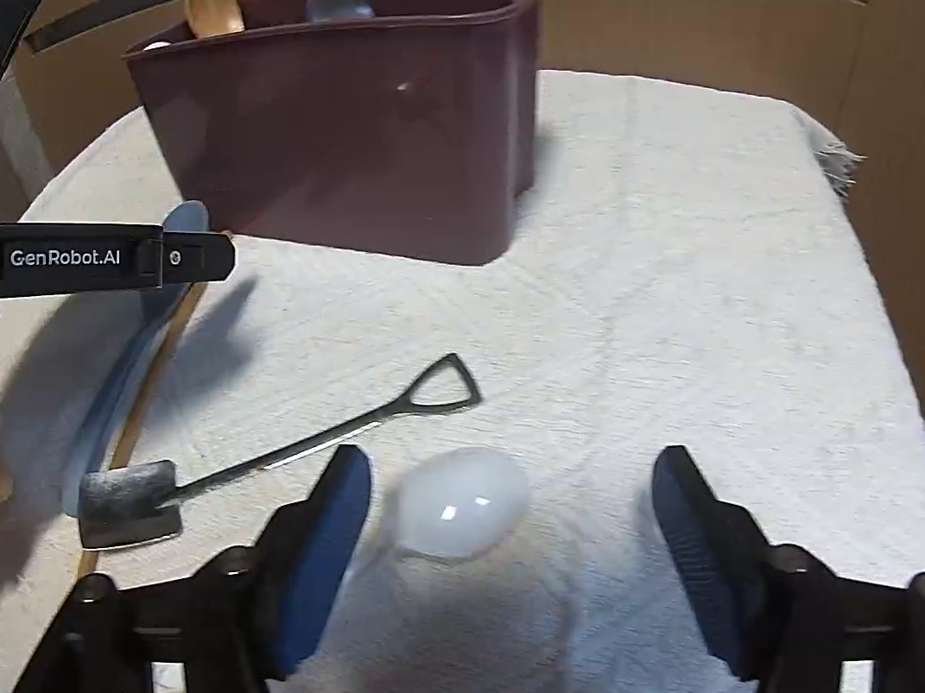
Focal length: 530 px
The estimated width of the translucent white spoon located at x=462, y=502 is 39 mm.
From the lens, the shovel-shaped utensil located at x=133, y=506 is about 139 mm away.
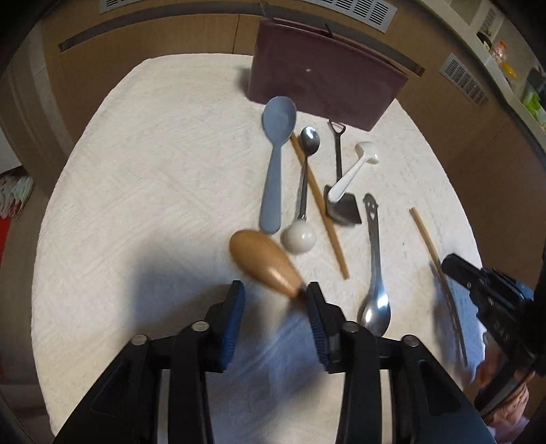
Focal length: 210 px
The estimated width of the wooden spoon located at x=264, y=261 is 27 mm.
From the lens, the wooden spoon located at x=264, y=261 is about 130 mm away.
